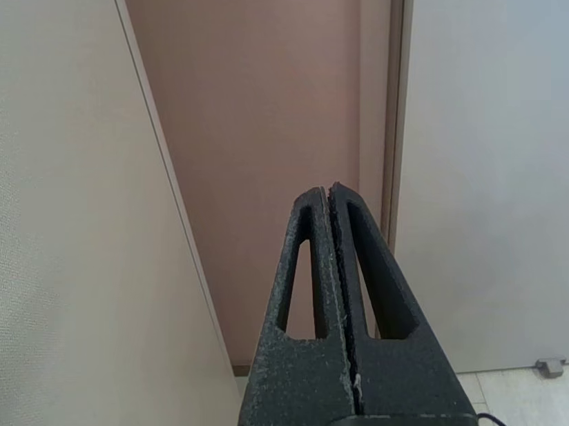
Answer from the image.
The spot at pixel (x=119, y=308) or the pale door located at (x=562, y=160): which one is nearer the camera? -> spot at pixel (x=119, y=308)
The spot at pixel (x=175, y=15) or the brown wall strip located at (x=258, y=126): which one is nearer the camera? -> spot at pixel (x=175, y=15)
The spot at pixel (x=71, y=291) or the spot at pixel (x=478, y=225): which one is nearer the camera? -> spot at pixel (x=71, y=291)
The spot at pixel (x=492, y=182) or the spot at pixel (x=70, y=176): which one is nearer the camera? -> spot at pixel (x=70, y=176)
Estimate the camera's range to the spot at pixel (x=117, y=225). Report lengths in inches. Number only. -> 16.3
what's the real distance the pale door located at (x=562, y=160) to the spot at pixel (x=71, y=291)
Report lengths in inches. Number only. -> 24.0
Please compute the straight-line distance between the brown wall strip located at (x=258, y=126) and the spot at pixel (x=117, y=225). Report lengths in inches. Number only. -> 11.4
Calculate the distance from the spot at pixel (x=478, y=225) to the spot at pixel (x=119, y=308). Report lengths in inches. Number only. -> 20.6
